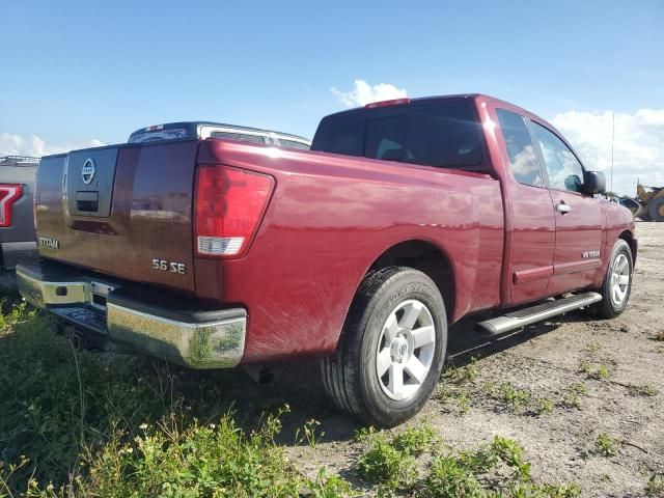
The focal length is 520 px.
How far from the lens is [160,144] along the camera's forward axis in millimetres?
2361

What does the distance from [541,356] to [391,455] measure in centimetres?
235

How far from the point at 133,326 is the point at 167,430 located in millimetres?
514

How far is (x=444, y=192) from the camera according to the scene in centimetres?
306

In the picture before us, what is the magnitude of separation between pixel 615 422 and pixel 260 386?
7.00 feet

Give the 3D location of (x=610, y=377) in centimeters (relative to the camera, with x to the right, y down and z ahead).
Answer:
(199, 92, 369)

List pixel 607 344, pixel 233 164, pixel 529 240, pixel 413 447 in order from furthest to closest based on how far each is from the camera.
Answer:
pixel 607 344 → pixel 529 240 → pixel 413 447 → pixel 233 164

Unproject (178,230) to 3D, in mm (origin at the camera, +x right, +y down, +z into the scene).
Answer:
(-656, -78, 2213)

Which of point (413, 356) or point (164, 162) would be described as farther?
point (413, 356)

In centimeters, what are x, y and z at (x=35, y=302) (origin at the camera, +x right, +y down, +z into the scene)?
(-176, 32, 306)

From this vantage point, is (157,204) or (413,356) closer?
(157,204)

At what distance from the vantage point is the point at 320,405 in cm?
309

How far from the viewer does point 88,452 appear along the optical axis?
2111 millimetres

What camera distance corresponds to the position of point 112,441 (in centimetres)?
234

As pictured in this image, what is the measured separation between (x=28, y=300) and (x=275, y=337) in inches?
72.2

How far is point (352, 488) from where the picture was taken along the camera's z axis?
223cm

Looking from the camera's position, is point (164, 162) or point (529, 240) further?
point (529, 240)

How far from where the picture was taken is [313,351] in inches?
96.2

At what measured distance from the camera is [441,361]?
3064mm

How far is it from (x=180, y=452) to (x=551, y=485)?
1.64 meters

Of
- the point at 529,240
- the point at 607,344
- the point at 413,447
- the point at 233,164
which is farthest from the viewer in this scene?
the point at 607,344

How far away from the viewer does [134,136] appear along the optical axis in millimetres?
7684

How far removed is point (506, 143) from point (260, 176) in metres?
2.39
